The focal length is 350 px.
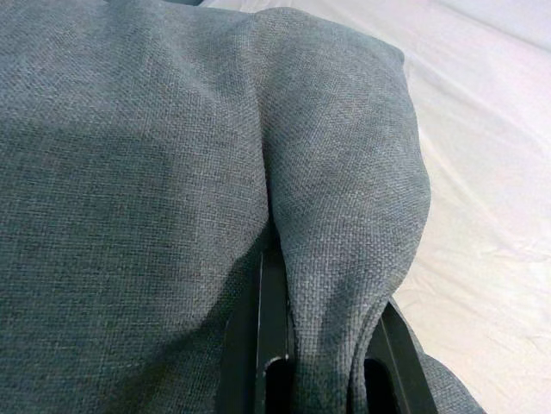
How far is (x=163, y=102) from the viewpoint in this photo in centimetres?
9.9

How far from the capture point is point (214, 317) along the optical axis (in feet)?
0.277

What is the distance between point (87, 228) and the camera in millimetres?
83

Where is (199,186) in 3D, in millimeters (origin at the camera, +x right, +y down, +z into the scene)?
(-21, -4, 93)

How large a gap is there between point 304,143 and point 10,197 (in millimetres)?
76

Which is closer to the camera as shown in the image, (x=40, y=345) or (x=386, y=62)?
(x=40, y=345)

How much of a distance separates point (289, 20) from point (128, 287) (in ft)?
0.375

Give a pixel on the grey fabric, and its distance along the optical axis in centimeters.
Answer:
[173, 173], 9.2 centimeters

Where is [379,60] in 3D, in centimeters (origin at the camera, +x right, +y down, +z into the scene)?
(4.0, -5.5, 13.4)

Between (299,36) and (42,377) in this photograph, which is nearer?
(42,377)

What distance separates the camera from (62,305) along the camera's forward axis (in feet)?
0.255

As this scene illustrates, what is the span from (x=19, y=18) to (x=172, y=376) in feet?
0.382

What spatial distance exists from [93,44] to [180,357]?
98mm

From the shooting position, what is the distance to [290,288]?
0.246 feet

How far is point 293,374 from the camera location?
65 mm

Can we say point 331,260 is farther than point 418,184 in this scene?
No

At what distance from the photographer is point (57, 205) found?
8.4 centimetres

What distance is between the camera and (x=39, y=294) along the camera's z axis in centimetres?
7.8
